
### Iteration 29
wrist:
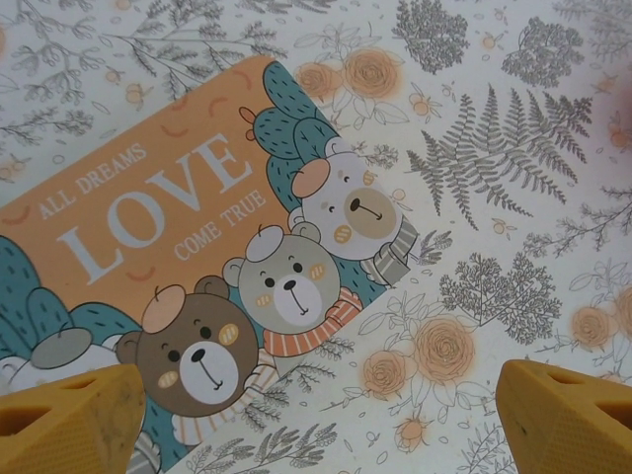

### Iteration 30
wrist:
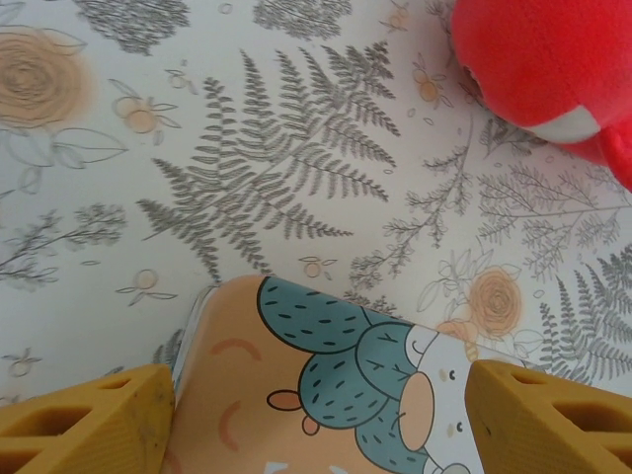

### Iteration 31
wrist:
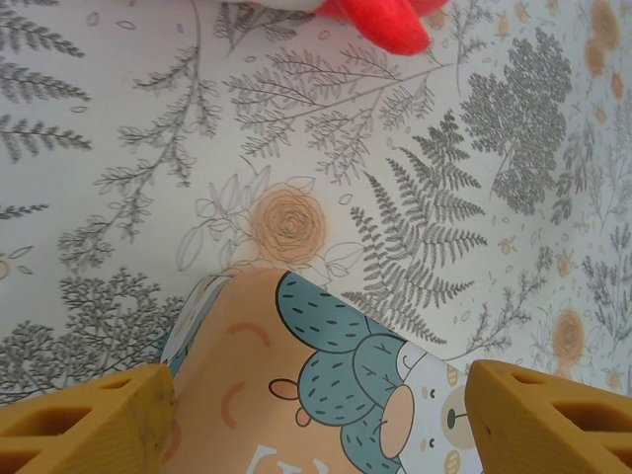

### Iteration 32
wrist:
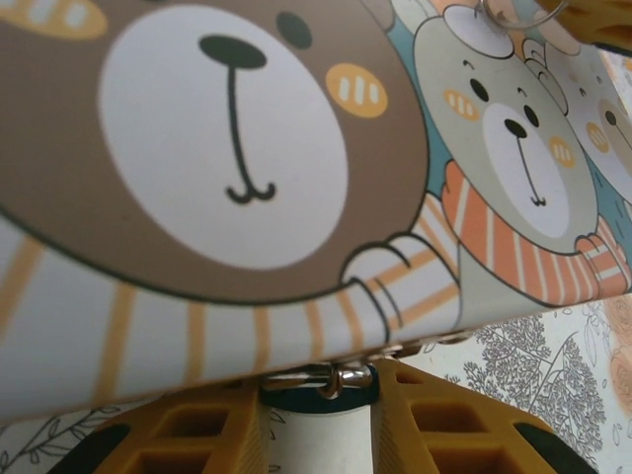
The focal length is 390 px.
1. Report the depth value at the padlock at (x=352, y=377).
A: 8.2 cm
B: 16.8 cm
A
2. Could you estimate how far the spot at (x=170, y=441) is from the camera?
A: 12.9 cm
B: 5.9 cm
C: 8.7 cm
B
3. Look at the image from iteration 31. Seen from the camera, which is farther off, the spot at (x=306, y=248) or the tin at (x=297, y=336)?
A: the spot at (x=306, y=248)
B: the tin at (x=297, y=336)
A
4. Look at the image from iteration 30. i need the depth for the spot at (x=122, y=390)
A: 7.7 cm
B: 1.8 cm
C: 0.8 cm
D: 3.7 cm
A
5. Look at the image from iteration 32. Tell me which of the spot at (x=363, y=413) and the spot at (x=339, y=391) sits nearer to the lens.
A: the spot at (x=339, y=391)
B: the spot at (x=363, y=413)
A
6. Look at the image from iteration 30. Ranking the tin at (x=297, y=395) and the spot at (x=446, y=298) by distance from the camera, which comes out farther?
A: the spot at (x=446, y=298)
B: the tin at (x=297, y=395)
A
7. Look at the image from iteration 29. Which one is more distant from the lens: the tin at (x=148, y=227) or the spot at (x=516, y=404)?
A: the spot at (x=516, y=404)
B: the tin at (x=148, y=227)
B
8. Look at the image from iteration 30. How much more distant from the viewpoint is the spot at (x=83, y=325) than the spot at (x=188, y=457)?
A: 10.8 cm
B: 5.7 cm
B
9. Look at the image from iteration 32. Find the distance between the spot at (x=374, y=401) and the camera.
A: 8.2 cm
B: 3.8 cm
A
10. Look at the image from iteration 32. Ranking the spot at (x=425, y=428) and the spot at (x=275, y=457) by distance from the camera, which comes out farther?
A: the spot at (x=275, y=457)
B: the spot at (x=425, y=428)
A
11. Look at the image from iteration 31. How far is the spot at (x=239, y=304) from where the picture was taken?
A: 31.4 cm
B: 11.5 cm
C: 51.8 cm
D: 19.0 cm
B
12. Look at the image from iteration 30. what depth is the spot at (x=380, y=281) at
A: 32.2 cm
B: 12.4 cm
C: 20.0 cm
C
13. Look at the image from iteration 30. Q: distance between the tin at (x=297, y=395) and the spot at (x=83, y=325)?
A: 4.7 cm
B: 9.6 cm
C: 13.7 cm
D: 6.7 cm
B
